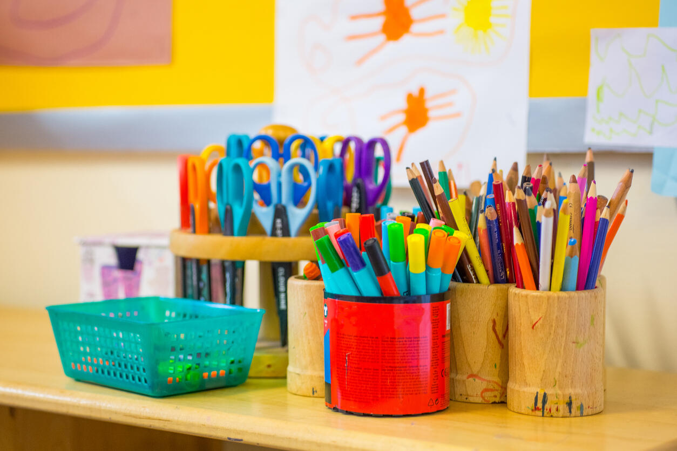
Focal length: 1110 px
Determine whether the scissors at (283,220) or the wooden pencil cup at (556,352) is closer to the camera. the wooden pencil cup
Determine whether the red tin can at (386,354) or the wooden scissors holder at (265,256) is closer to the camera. the red tin can
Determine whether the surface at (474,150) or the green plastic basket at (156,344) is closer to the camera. the green plastic basket at (156,344)
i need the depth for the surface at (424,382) approximately 0.905 meters
